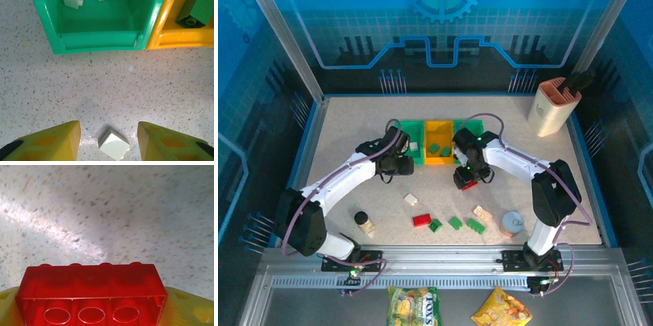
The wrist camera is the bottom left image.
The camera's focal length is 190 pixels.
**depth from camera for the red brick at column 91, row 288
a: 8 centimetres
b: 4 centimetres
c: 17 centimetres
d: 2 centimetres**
a

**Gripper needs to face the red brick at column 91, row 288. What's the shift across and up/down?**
Left: 0 centimetres; up: 1 centimetre

